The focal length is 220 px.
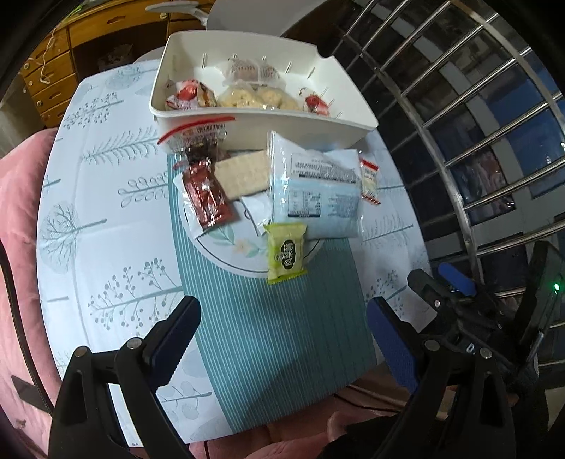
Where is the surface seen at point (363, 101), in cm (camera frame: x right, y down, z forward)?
(14.8, -24.3, 31.0)

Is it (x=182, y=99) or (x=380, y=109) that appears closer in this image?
(x=182, y=99)

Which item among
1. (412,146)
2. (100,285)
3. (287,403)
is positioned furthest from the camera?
(412,146)

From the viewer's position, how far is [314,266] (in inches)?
11.74

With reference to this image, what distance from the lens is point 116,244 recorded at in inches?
8.46

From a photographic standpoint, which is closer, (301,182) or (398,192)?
(301,182)

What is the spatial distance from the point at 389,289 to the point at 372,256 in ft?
0.22

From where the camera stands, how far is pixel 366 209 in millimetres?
359

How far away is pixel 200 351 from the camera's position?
0.22m

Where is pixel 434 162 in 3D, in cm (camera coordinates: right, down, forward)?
(40.8, -20.1, 44.5)

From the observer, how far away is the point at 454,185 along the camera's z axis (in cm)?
40.9

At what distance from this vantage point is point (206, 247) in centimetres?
25.5

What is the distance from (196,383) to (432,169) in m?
0.67

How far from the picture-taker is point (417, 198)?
0.53 m

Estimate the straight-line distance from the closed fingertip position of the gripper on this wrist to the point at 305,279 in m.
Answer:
0.16

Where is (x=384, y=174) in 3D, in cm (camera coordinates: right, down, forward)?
(21.8, -13.4, 40.7)

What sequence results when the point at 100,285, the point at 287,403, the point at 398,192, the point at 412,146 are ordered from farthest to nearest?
the point at 412,146 → the point at 398,192 → the point at 287,403 → the point at 100,285

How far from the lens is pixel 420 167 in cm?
49.5

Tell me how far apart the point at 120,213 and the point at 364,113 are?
0.41 meters

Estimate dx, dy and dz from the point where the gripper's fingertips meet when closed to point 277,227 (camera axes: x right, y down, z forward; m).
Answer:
(-0.002, -0.048, 0.119)

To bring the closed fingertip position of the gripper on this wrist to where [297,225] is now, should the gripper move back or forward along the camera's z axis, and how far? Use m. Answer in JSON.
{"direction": "forward", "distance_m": 0.125}

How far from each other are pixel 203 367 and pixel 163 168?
0.862 ft

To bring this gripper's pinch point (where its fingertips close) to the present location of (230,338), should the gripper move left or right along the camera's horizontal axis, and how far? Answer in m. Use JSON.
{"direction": "left", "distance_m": 0.059}

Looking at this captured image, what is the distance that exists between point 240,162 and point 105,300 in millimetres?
255

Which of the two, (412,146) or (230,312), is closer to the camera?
(230,312)

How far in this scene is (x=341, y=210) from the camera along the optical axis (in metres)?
0.29

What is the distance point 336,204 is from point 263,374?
242mm
